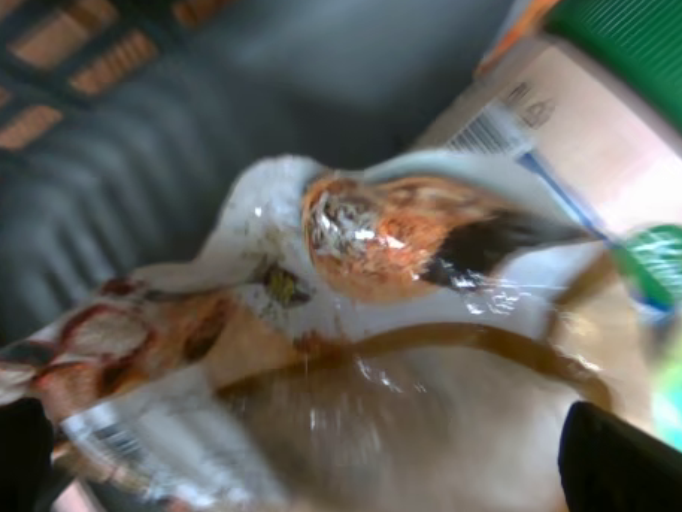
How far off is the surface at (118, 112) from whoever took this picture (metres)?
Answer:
about 0.154 metres
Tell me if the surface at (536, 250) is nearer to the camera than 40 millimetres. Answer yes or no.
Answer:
no
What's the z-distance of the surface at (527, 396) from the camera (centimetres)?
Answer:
about 10.1 centimetres
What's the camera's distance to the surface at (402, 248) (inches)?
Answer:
about 3.3 inches
